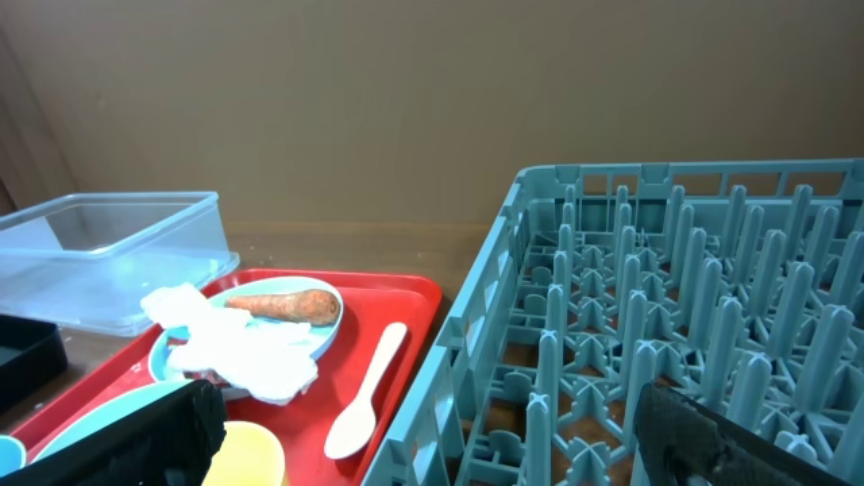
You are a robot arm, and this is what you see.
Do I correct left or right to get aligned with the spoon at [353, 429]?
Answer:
Easy: left.
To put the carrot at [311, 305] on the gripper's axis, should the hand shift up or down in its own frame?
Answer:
Move down.
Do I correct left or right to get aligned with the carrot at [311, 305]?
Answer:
Easy: left.
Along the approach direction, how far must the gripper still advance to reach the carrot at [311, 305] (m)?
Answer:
Close to 0.295 meters.
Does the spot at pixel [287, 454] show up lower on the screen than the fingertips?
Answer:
Yes.
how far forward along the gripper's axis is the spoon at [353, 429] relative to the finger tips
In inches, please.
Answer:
Approximately 6.2 inches.
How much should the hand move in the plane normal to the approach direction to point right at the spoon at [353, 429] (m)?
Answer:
It's 0.055 meters to the left and 0.183 meters down.
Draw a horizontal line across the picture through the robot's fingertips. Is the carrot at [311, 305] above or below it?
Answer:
In the picture, the carrot at [311, 305] is above the robot's fingertips.
